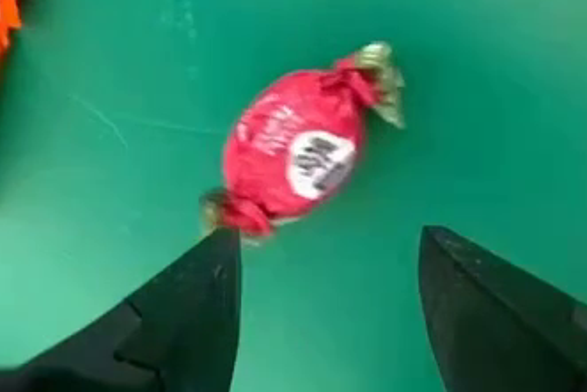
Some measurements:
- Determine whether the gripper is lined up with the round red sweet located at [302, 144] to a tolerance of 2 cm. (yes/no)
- Yes.
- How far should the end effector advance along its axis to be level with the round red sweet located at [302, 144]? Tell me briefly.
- Close to 3.9 cm.
